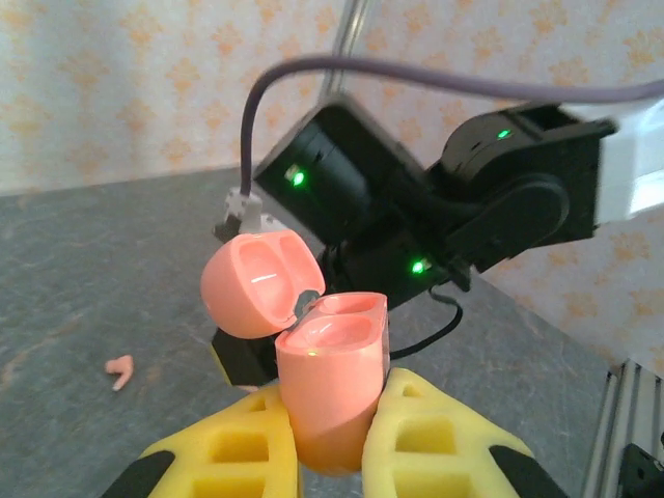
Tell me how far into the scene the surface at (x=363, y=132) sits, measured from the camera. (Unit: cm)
The distance from the camera to the surface at (x=363, y=132) is 20.4cm.
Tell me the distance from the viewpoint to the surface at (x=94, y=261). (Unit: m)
The range from the camera to the surface at (x=94, y=261) is 0.473m.
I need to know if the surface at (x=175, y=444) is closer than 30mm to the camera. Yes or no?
no
